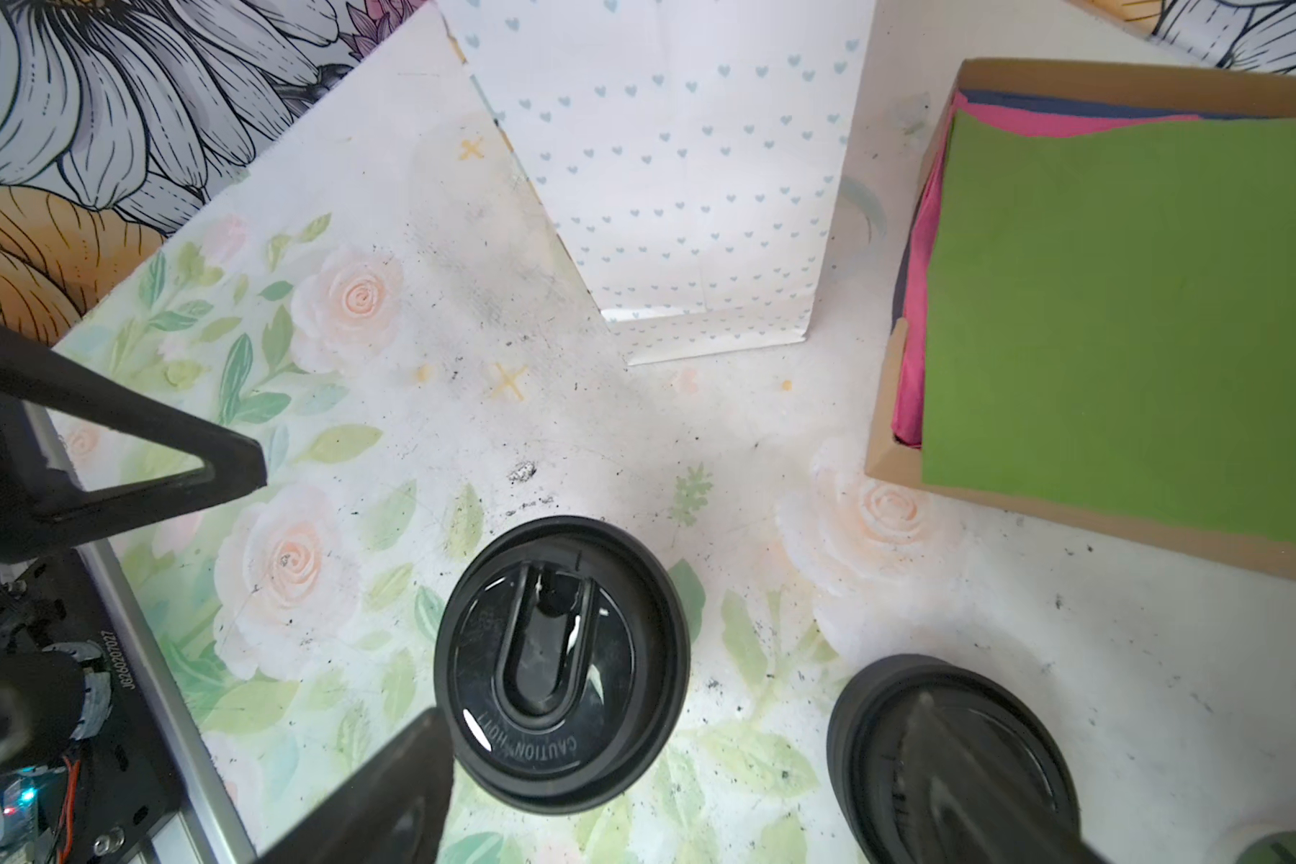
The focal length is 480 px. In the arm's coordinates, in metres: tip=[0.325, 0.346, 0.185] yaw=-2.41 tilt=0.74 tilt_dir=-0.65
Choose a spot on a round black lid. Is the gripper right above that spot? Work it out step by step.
Round black lid: at (564, 646)
Spot straight below the gripper: (728, 644)
Error right in the image ≈ -0.042 m
Error up in the image ≈ 0.010 m
Image right, in the arm's axes = (cos(yaw), sin(yaw)) = (cos(-2.41), sin(-2.41)) = (-0.744, -0.668)
Image up, in the arm's axes = (-sin(yaw), cos(yaw)) = (0.668, -0.744)
Move = error right × image right + error up × image up = -0.042 × (-0.744, -0.668) + 0.010 × (0.668, -0.744) = (0.038, 0.021) m
Target = tip + move = (0.325, 0.346) + (0.038, 0.021) = (0.363, 0.367) m
Length of the move = √(0.038² + 0.021²) = 0.043 m
Lined up (within 0.02 m)? 0.043 ≥ 0.02, so no
